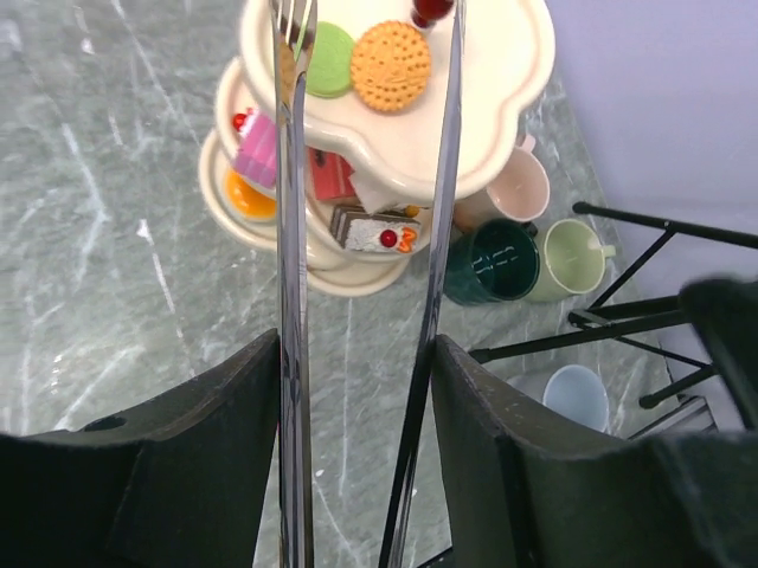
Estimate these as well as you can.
Find the true width of the round tan biscuit at (391, 64). Answer: 1.8 inches
Which one's further back, the light green mug at (572, 253) or the round tan biscuit at (391, 64)? Answer: the light green mug
Now find how far the dark green mug at (493, 260) is from the light green mug at (572, 253). Answer: 3.9 inches
I want to know how far the dark green mug at (493, 260) is from the camera. Answer: 21.5 inches
